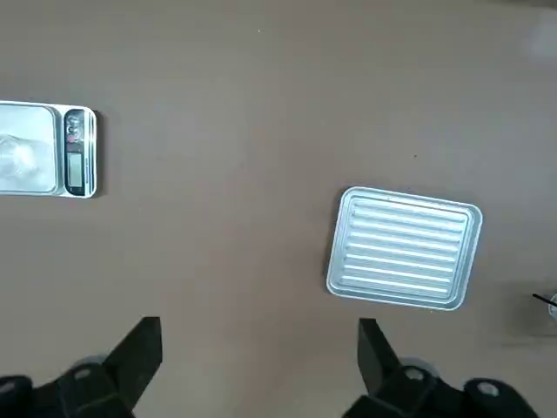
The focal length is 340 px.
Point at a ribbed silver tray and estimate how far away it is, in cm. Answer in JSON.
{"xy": [405, 247], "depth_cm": 60.7}
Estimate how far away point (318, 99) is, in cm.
57.0
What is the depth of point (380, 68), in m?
0.57
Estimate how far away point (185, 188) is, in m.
0.58
